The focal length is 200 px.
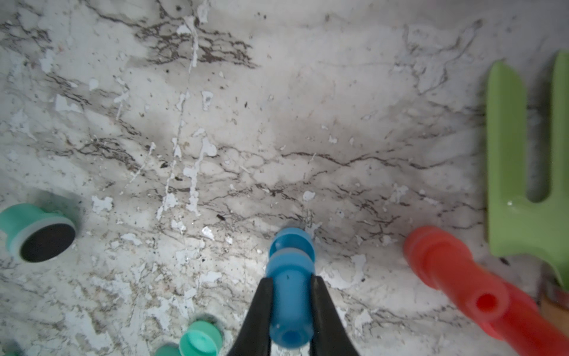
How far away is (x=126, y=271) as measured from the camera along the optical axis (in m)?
0.134

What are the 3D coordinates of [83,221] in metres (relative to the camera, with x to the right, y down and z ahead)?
(-0.134, 0.028, 0.131)

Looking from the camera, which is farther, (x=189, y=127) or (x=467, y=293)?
(x=189, y=127)

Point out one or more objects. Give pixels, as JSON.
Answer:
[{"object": "blue stamp", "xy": [289, 265]}]

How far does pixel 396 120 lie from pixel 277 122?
6.2 cm

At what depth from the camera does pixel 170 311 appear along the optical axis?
0.135m

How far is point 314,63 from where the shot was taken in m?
0.103

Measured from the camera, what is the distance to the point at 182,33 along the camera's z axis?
10.7 centimetres

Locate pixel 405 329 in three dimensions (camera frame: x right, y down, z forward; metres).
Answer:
(0.072, 0.085, 0.119)

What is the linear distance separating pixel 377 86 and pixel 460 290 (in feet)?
0.296

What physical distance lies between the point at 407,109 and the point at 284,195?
0.076m

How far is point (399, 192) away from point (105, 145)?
0.570ft

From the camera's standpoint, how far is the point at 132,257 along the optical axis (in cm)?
13.2

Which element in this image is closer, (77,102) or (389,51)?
(389,51)

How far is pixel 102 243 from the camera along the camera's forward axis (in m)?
0.132

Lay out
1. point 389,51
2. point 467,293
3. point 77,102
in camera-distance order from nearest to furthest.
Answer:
point 467,293
point 389,51
point 77,102

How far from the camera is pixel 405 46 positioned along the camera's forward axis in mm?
97

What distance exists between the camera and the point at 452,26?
3.71 inches
